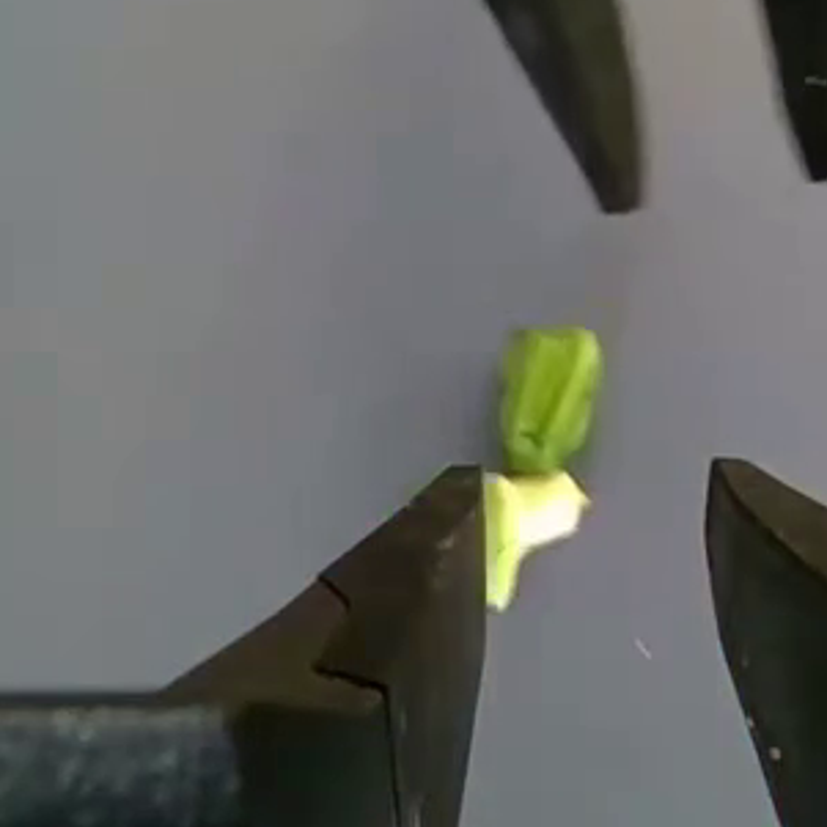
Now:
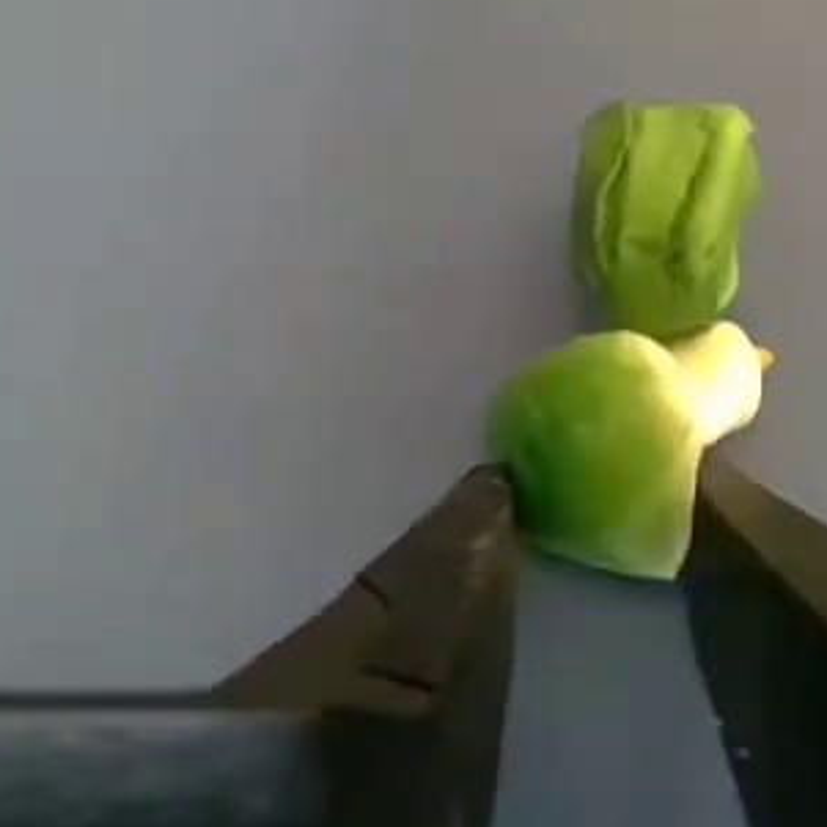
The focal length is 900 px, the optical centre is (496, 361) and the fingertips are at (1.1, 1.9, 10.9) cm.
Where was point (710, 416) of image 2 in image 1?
[533, 535]
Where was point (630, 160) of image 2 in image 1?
[526, 374]
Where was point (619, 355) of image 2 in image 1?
[494, 490]
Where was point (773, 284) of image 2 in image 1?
[616, 441]
